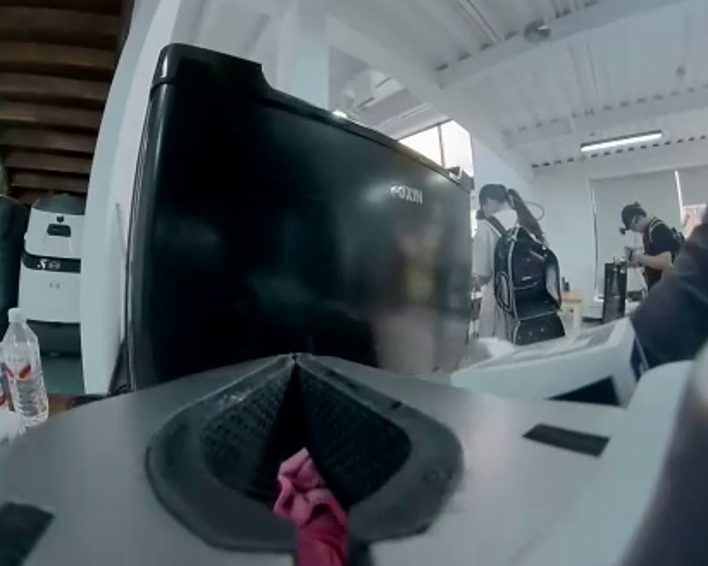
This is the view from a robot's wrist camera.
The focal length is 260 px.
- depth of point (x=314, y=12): 1.04 m
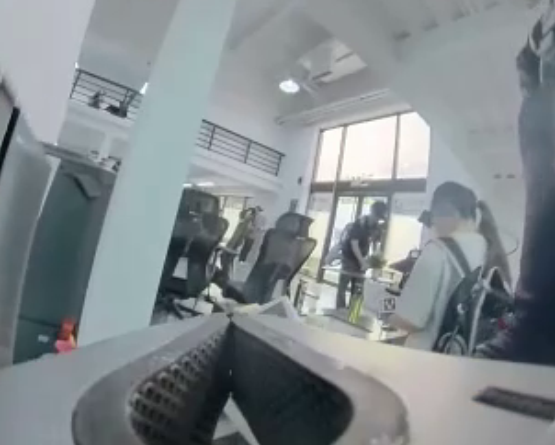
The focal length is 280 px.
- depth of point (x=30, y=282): 0.94 m
